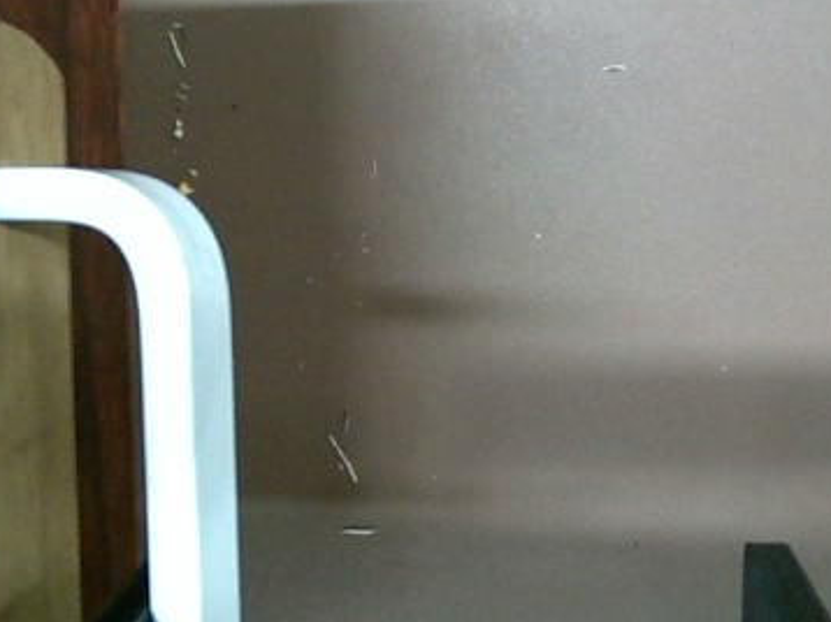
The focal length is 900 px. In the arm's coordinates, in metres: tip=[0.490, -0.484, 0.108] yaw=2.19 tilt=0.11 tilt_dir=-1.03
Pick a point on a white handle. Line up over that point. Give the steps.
White handle: at (184, 428)
Where the gripper would land: (546, 396)
Offset right in the image ≈ -0.031 m
Offset up in the image ≈ 0.039 m (as if seen from straight overhead; perspective puts the point's pixel below the landing spot)
Image right, in the arm's axes = (cos(yaw), sin(yaw)) = (cos(2.19), sin(2.19)) = (-0.580, 0.814)
Image up, in the arm's axes = (-sin(yaw), cos(yaw)) = (-0.814, -0.580)
Move = offset right × image right + offset up × image up = -0.031 × (-0.580, 0.814) + 0.039 × (-0.814, -0.580) = (-0.014, -0.048) m
Target = tip + move = (0.490, -0.484) + (-0.014, -0.048) = (0.476, -0.532) m
Distance to move = √((-0.014)² + (-0.048)²) = 0.050 m
Already lined up (within 0.02 m)? 0.050 ≥ 0.02, so no
